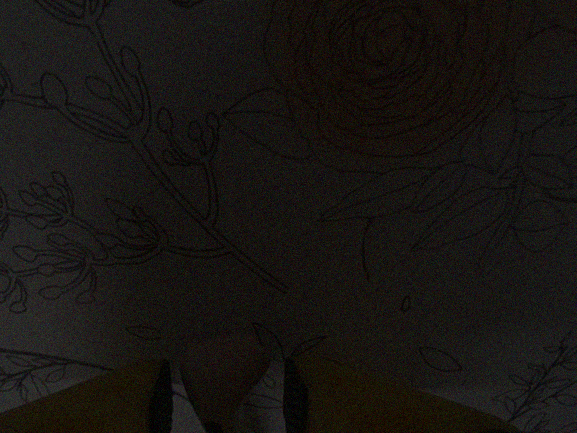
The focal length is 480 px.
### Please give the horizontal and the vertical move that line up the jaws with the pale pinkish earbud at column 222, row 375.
0.1 cm to the left; 0.3 cm up

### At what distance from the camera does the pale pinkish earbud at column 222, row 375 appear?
approximately 9.0 cm

